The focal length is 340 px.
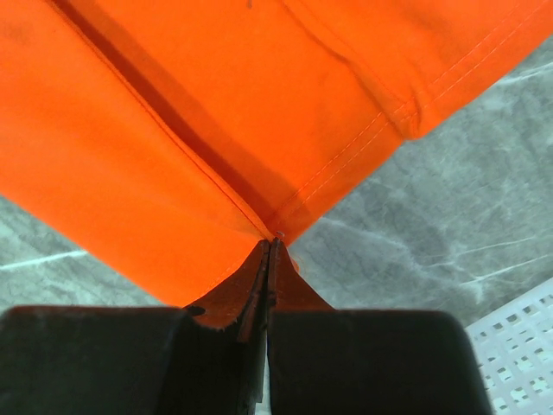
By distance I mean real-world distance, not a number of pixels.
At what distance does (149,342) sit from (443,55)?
0.458ft

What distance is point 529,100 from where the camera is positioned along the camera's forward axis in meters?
0.15

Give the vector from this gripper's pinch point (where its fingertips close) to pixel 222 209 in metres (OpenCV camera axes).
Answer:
(-0.024, -0.017, 0.014)

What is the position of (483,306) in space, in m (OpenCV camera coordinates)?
(0.130, 0.066, 0.219)

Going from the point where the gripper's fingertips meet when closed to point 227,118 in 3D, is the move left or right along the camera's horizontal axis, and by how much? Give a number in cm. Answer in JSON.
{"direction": "left", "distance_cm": 1.9}

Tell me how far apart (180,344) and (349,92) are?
0.440 feet

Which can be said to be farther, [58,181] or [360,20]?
[58,181]

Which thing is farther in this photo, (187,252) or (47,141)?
(187,252)

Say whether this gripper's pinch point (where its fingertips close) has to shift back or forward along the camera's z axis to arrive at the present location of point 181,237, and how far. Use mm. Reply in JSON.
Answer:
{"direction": "forward", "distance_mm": 25}

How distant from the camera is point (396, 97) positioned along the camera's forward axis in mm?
141

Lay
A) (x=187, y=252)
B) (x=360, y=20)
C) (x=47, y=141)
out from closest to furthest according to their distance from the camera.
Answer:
(x=360, y=20)
(x=47, y=141)
(x=187, y=252)

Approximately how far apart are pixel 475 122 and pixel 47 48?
18.5 centimetres

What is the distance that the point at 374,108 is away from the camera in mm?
150

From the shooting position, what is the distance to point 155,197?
0.16 metres

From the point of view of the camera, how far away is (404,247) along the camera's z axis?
193 millimetres

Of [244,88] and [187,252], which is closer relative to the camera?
[244,88]

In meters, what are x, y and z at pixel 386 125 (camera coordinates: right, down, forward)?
(0.047, -0.036, 0.154)

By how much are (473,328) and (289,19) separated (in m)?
0.21

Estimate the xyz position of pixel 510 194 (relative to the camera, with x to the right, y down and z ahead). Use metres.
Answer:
(0.121, -0.006, 0.179)

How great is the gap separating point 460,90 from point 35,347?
14.9 centimetres

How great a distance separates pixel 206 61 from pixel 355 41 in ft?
0.20

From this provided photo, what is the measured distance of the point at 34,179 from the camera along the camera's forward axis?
156 mm

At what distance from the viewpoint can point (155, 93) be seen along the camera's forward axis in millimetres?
142

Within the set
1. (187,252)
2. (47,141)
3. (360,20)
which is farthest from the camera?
(187,252)

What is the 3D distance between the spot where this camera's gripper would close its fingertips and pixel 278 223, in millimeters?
25

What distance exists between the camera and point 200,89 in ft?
0.47

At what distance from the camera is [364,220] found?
182mm
